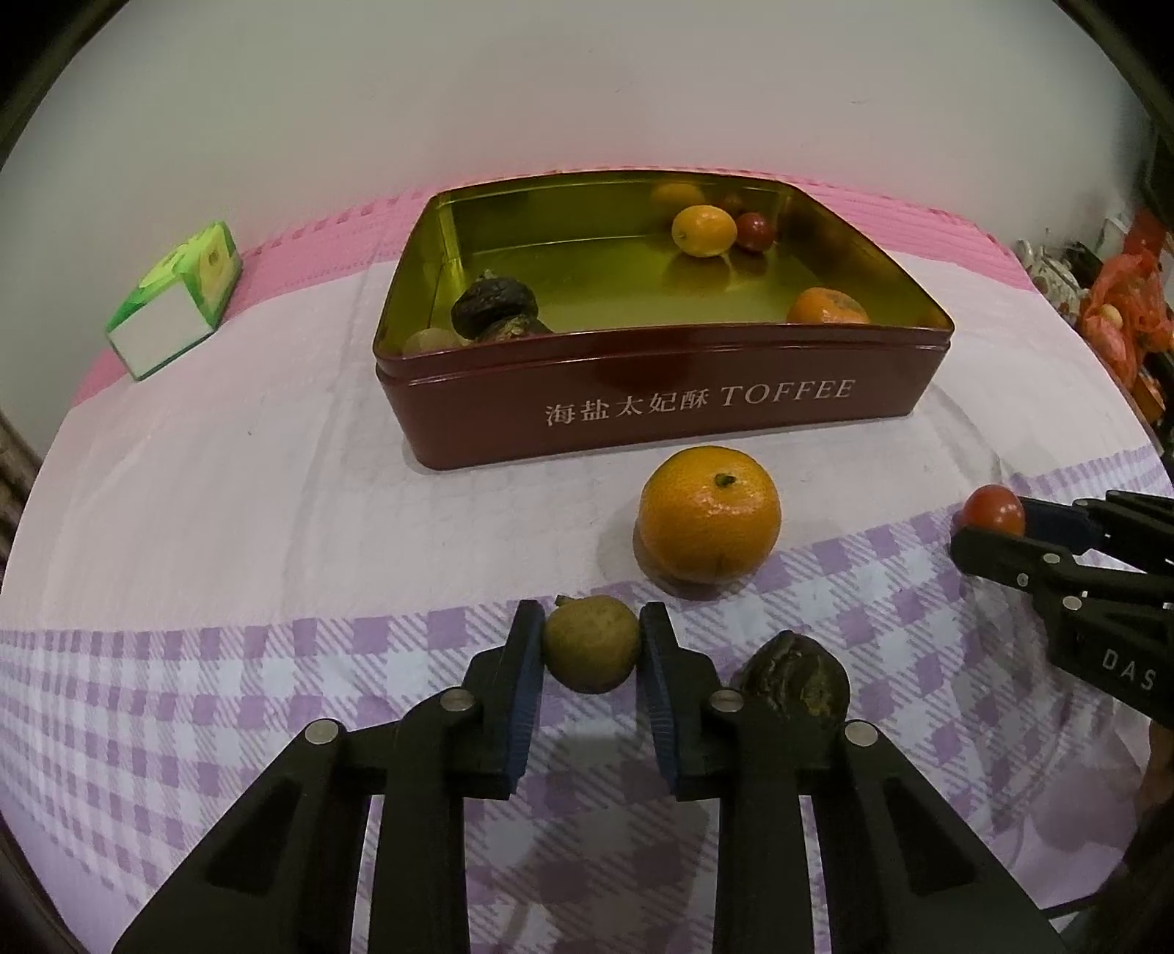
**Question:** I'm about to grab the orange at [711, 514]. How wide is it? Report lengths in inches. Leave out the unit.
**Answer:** 1.6

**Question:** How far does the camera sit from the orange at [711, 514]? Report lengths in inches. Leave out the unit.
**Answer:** 4.5

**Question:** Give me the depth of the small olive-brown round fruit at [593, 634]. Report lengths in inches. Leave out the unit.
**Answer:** 4.2

